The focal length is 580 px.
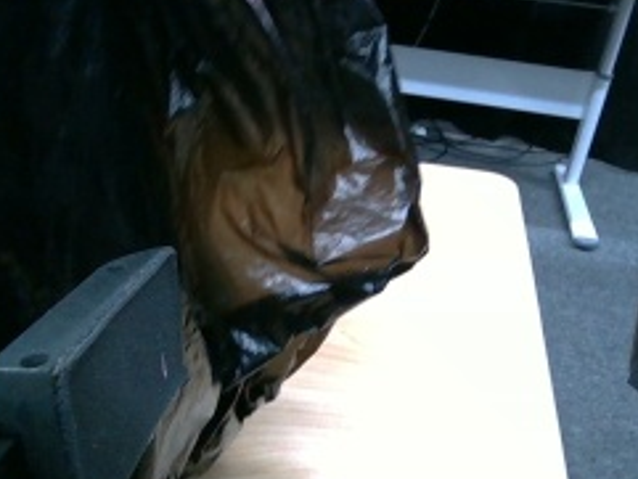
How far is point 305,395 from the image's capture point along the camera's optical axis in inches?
11.44

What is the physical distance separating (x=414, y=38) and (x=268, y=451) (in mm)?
1847

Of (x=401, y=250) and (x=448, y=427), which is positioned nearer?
(x=401, y=250)

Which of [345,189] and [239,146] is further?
[345,189]

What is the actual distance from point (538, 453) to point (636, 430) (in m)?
0.965

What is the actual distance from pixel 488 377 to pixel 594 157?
6.278 ft

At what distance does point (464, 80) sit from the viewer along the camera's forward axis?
5.854 feet

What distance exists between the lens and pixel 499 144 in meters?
2.081

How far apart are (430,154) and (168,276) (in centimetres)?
197.3

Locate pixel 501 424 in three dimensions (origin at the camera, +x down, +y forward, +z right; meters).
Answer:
(0.092, 0.279, 0.091)

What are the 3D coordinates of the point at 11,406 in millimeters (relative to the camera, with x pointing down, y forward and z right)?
(18, 63, -32)

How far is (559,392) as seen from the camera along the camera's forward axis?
1.119 m

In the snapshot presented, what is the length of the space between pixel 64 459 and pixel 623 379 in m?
1.301

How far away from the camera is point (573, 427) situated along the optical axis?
41.47 inches

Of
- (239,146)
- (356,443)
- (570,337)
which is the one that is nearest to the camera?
(239,146)

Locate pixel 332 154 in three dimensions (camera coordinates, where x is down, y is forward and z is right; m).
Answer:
(-0.024, 0.161, 0.004)

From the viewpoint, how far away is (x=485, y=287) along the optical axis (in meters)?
0.369

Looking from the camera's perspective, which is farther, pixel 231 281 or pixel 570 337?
pixel 570 337

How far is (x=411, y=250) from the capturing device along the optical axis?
0.546 ft

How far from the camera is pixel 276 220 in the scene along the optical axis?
147 millimetres

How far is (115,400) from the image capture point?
7.3cm

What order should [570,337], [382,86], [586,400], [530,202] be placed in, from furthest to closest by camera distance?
[530,202] → [570,337] → [586,400] → [382,86]

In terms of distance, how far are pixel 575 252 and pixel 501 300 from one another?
130.3 cm
